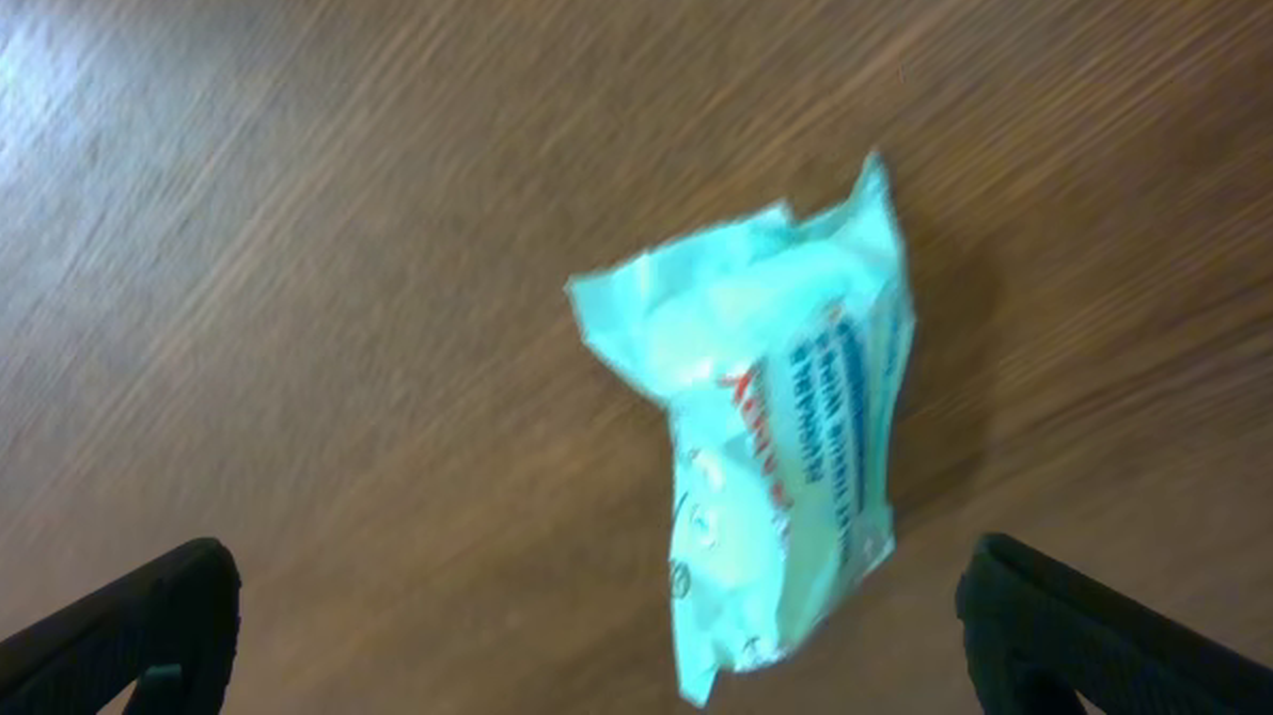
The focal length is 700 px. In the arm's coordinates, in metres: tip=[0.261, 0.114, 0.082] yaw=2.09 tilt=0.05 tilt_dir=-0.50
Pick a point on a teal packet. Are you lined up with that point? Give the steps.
Teal packet: pixel (748, 323)
Spot straight below the gripper: (631, 398)
Error right in the picture ~ 0.023 m
Error up in the picture ~ 0.014 m
Picture right, in the arm's axes = (cos(yaw), sin(yaw)) = (cos(2.09), sin(2.09)) = (-0.496, 0.868)
Picture up, in the arm's axes = (-sin(yaw), cos(yaw)) = (-0.868, -0.496)
Move = error right * picture right + error up * picture up = 0.023 * (-0.496, 0.868) + 0.014 * (-0.868, -0.496) = (-0.024, 0.013) m
Target = tip + move = (0.261, 0.114) + (-0.024, 0.013) = (0.237, 0.127) m
Distance to move = sqrt((-0.024)**2 + 0.013**2) = 0.027 m
Lined up (within 0.02 m)? 0.027 >= 0.02, so no
